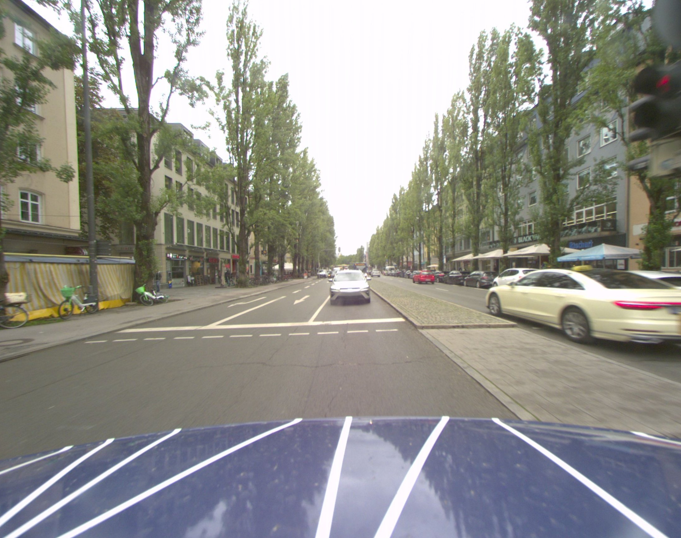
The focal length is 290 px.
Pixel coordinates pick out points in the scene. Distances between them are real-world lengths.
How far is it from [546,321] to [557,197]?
18527 millimetres

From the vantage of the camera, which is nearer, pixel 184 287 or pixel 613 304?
pixel 613 304

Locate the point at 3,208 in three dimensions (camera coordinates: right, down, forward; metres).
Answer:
(-9.92, -1.79, 8.81)

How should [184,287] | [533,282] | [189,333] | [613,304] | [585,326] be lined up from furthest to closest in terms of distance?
[184,287] > [533,282] > [189,333] > [585,326] > [613,304]

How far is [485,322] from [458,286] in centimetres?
2009

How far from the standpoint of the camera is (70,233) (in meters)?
18.3

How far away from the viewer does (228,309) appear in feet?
45.1

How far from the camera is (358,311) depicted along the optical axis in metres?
11.0

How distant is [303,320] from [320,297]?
7.75 m

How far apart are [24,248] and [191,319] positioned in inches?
488

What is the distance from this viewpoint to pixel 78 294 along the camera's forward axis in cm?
1188

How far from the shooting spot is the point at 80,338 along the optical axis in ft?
26.5

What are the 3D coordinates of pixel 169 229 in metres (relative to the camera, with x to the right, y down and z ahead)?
(-16.75, -3.81, 28.81)

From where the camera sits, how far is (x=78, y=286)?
39.1 ft

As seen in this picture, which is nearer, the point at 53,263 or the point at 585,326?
the point at 585,326

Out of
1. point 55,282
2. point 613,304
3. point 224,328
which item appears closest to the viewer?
point 613,304

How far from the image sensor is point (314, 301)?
1536 cm

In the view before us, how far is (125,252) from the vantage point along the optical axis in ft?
88.5

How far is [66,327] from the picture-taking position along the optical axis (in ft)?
31.0

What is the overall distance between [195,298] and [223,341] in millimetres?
12729

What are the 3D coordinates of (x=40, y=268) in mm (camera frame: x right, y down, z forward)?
(-10778, 2, 10645)

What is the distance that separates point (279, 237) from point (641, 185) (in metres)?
36.3

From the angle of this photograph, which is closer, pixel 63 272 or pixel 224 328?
pixel 224 328
